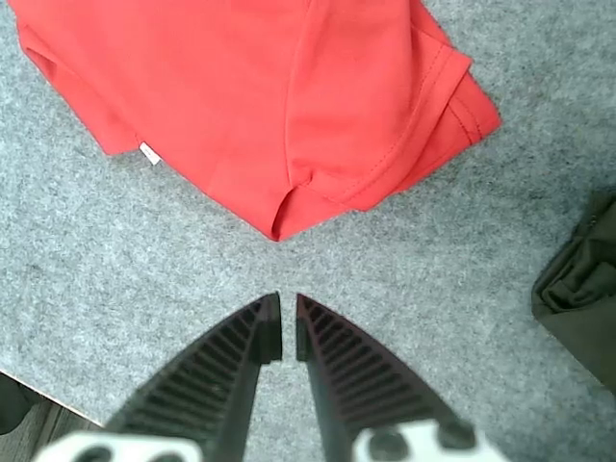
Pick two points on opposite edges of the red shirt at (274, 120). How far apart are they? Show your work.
Real size ≈ 23.0 cm
Edge pixels: (81, 120), (499, 120)
Apparent size = 499 − 81 = 418 px
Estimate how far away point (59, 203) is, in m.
0.270
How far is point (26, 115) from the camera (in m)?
0.267
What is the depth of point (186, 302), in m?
0.266
